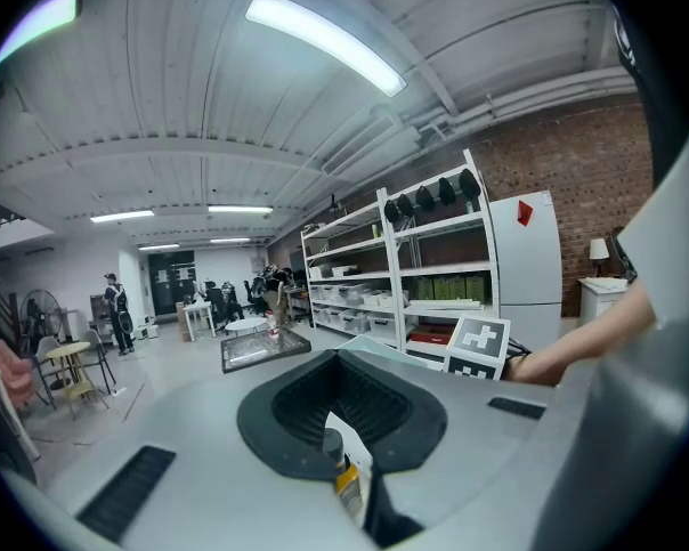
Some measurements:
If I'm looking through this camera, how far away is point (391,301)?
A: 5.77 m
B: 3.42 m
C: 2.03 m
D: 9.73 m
C
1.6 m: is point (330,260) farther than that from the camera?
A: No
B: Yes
B
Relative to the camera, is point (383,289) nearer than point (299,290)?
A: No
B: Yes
B
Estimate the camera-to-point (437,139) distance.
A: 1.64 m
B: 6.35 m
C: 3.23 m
A
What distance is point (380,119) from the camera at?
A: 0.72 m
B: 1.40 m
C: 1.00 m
B
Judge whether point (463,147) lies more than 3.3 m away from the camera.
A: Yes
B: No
B
